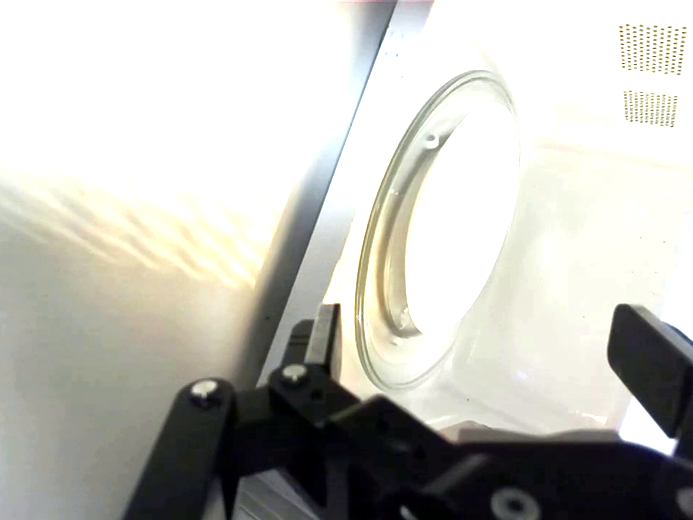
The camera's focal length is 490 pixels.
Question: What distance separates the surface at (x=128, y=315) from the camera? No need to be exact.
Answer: 254 mm.

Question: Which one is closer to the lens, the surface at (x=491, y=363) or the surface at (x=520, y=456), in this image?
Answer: The surface at (x=520, y=456).

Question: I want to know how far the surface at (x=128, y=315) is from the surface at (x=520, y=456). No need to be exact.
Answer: 219 mm.

